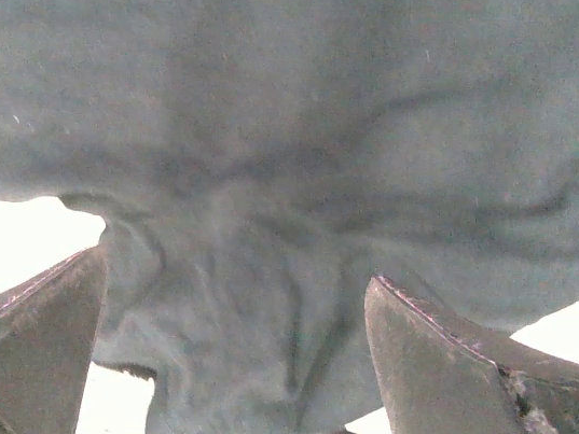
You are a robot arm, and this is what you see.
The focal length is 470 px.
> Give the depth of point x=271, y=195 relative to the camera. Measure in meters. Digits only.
0.210
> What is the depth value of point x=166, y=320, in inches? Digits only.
9.3
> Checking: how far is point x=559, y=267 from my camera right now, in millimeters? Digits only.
214
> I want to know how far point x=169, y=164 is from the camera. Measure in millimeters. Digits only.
207
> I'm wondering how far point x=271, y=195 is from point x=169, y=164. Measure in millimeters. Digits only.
48
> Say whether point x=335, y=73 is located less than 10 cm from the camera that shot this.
No
